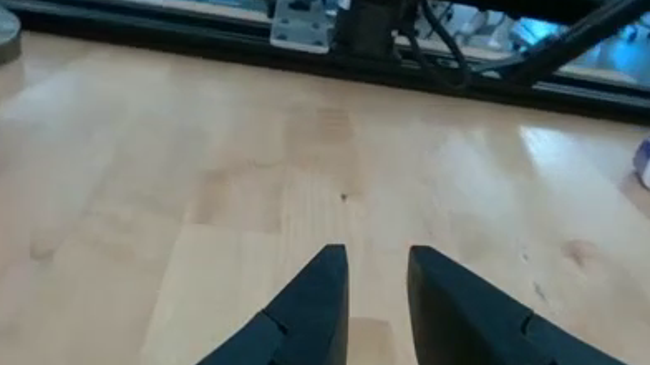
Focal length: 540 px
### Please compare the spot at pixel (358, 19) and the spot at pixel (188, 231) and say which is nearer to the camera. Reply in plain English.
Measured from the camera, the closer of the spot at pixel (358, 19) and the spot at pixel (188, 231) is the spot at pixel (188, 231).

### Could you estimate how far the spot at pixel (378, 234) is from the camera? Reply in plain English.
The spot at pixel (378, 234) appears at a camera distance of 0.277 metres.

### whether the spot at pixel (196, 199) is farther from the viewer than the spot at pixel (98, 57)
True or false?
False

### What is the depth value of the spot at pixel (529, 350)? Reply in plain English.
Along the camera's viewing axis, the spot at pixel (529, 350) is 0.065 metres out.

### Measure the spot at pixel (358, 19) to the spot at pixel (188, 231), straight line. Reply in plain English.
Taking depth into account, the spot at pixel (358, 19) and the spot at pixel (188, 231) are 0.285 metres apart.

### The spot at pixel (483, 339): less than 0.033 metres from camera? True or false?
False

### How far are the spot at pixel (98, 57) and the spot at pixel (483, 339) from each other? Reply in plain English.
In the real scene, the spot at pixel (98, 57) and the spot at pixel (483, 339) are separated by 0.415 metres, point to point.

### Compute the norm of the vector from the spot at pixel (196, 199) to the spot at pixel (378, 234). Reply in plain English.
Taking depth into account, the spot at pixel (196, 199) and the spot at pixel (378, 234) are 0.095 metres apart.

